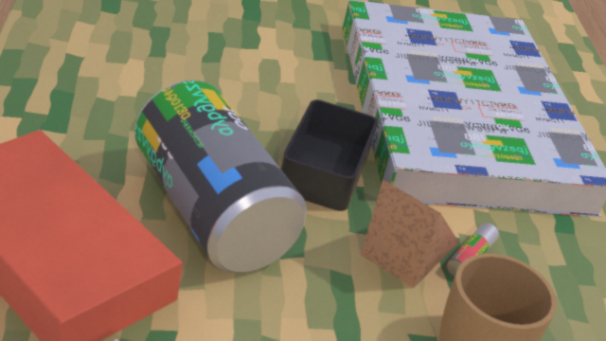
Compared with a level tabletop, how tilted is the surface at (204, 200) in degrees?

61

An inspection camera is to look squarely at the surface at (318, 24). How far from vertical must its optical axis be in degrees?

0

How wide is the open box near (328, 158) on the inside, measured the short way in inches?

2

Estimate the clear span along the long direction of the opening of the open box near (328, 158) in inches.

3

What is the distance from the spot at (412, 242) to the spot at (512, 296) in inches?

3

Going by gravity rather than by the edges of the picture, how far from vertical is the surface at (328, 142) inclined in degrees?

90

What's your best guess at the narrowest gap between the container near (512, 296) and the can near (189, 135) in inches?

4

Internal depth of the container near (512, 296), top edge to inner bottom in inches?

2

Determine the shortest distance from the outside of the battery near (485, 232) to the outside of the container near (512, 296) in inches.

1

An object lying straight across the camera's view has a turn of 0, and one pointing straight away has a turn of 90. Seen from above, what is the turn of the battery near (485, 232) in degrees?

55

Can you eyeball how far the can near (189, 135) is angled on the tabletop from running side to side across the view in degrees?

60

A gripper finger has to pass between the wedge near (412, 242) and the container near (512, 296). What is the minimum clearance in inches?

1

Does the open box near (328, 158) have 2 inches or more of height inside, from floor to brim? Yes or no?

No.

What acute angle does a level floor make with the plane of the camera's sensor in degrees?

53

